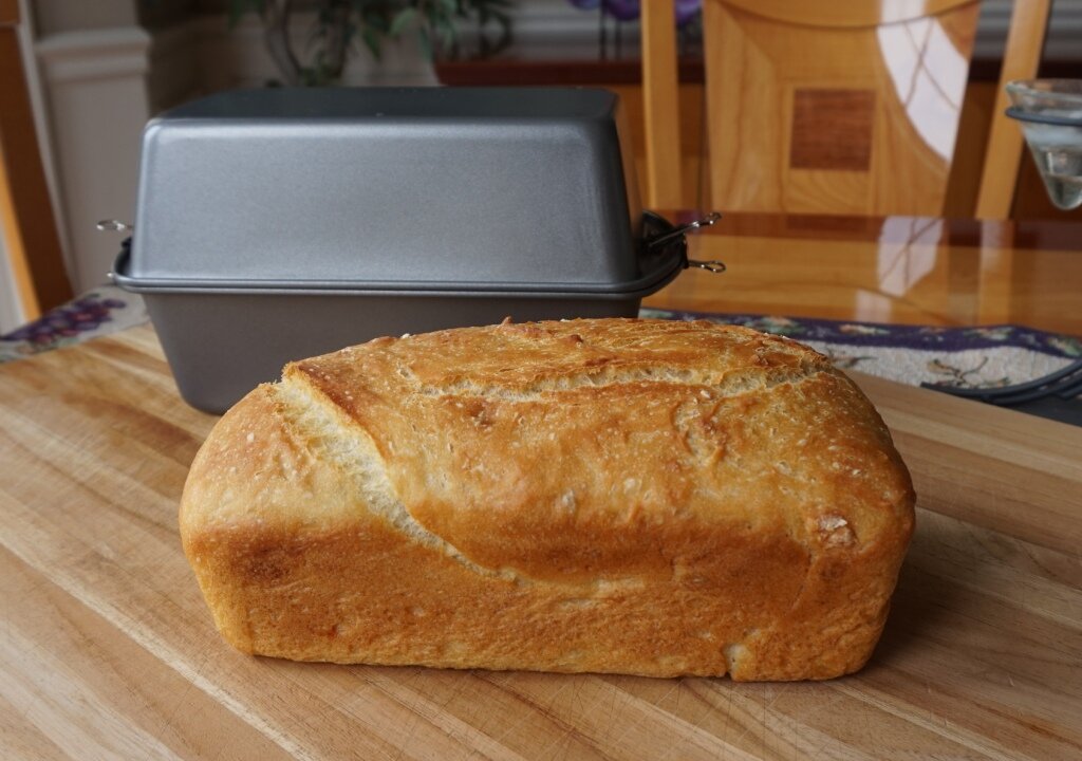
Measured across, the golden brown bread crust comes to 10.7 centimetres.
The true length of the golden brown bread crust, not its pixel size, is 23.0 centimetres.
